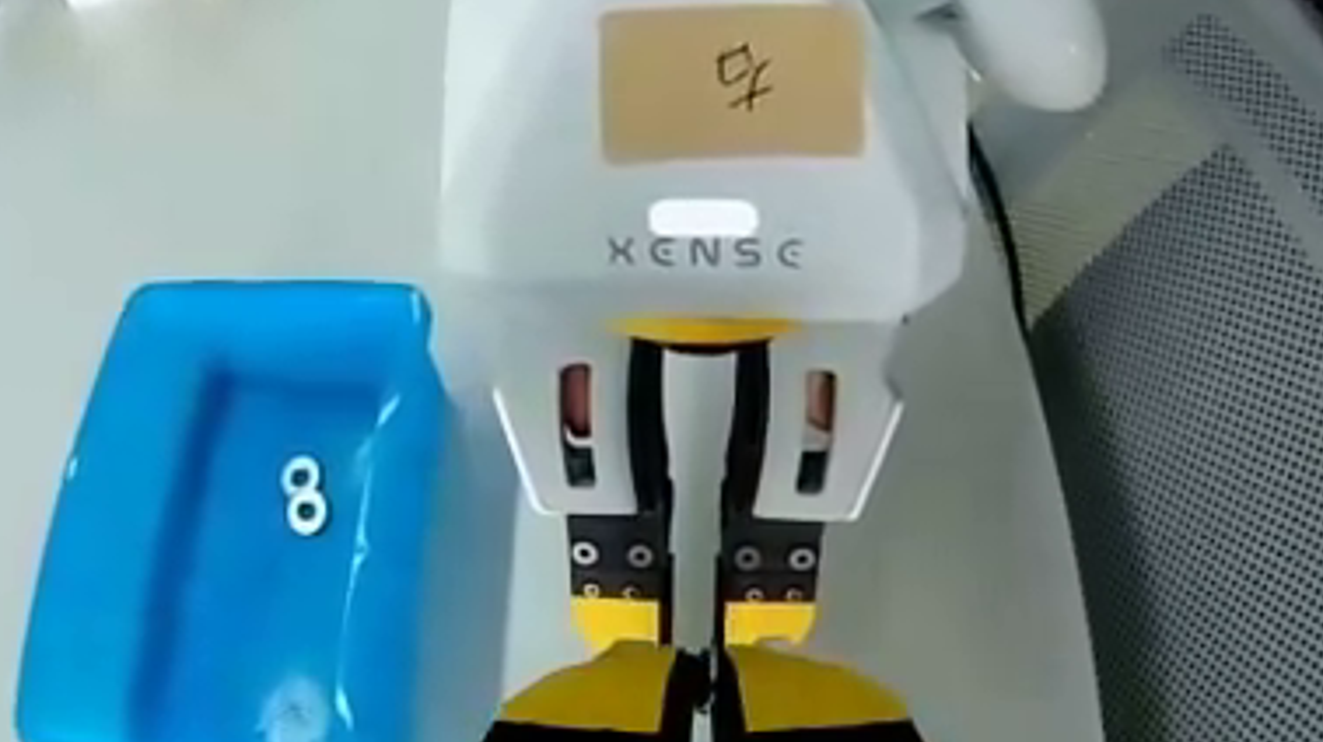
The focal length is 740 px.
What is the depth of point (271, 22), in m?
0.389
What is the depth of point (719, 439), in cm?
24.6
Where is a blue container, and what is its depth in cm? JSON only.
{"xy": [218, 659], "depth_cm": 18.5}
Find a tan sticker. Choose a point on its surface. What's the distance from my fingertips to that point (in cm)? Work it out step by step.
Where the fingertips would meet: pixel (717, 661), depth ≈ 11.6 cm
Tan sticker: pixel (740, 82), depth ≈ 6.9 cm
Forward = object depth − fingertip depth = 6.9 − 11.6 = -4.7 cm
Right of the fingertips ≈ 0.1 cm
Down from the fingertips ≈ -8.1 cm
Straight-line distance = √(forward² + right² + down²) = √((-4.7)² + 0.1² + (-8.1)²) = 9.4 cm
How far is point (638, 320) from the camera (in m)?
0.082
